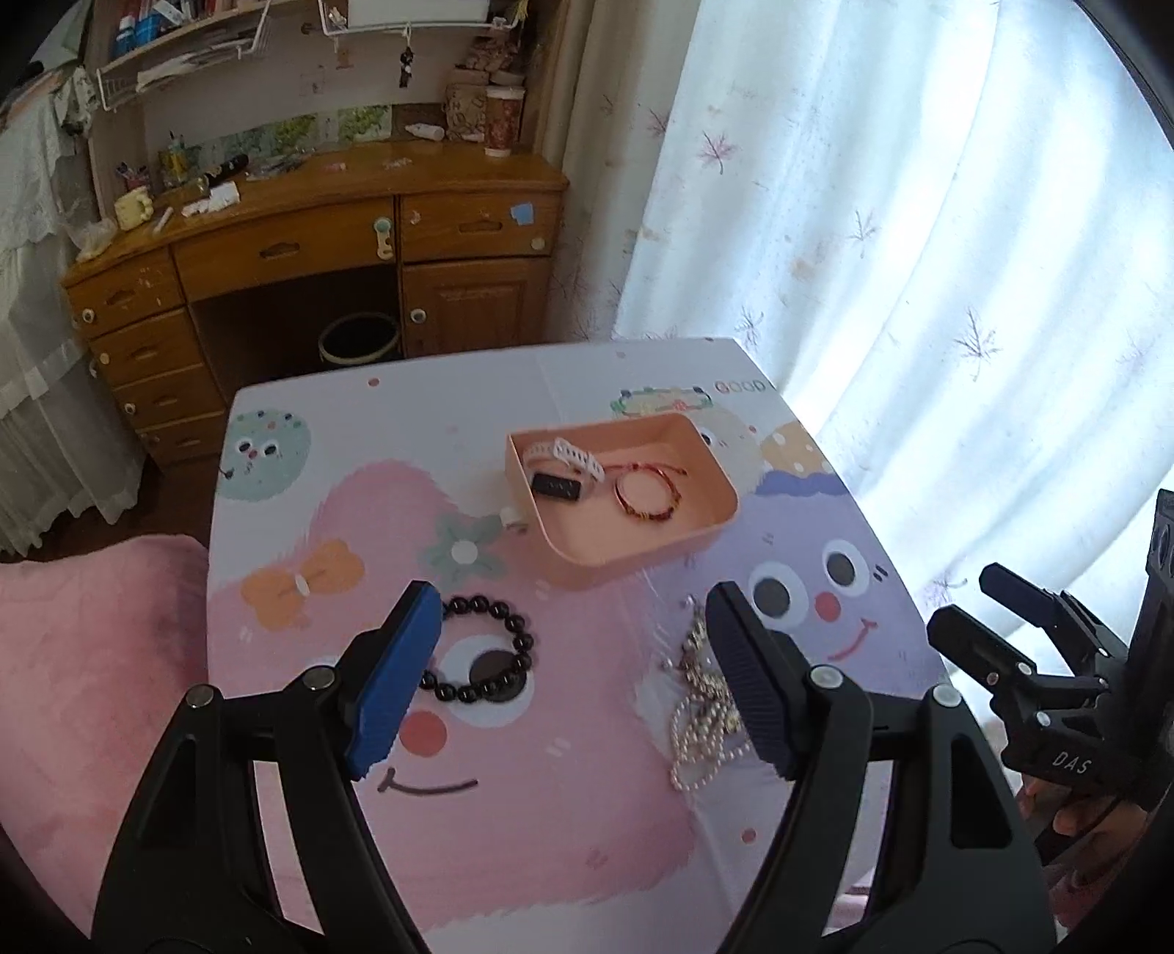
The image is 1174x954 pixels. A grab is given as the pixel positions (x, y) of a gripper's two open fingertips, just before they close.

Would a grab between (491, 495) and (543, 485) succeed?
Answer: Yes

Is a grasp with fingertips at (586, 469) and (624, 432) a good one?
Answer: No

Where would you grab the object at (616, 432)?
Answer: [[595, 509], [641, 488]]

